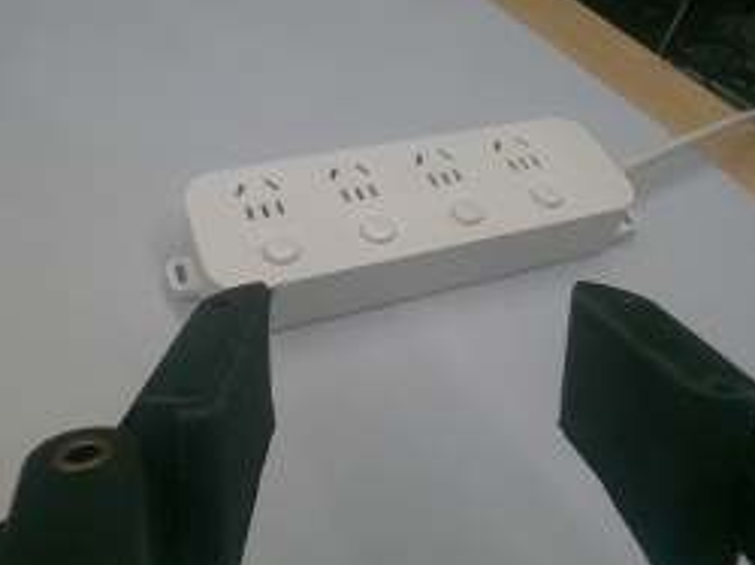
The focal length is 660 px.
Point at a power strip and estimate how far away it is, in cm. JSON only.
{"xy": [385, 222], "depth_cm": 27.5}
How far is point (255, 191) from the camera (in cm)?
27.9
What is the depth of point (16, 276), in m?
0.28
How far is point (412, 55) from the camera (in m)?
0.41
